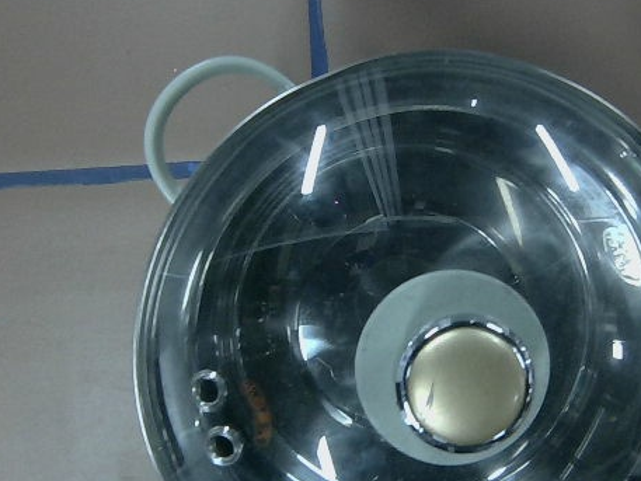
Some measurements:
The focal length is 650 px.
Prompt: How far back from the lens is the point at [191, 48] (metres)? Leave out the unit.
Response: 0.394

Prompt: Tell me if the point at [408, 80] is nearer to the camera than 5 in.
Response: no

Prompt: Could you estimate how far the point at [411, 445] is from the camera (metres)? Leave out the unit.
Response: 0.214

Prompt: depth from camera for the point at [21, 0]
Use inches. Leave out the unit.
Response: 15.7

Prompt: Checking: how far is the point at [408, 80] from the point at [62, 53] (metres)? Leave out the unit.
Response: 0.231

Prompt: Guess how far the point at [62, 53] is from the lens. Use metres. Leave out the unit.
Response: 0.398

